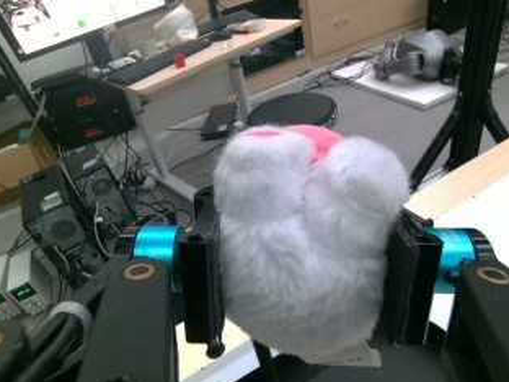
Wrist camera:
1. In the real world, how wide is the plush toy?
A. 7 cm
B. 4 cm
B
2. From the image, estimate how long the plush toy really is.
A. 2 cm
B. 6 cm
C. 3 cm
B
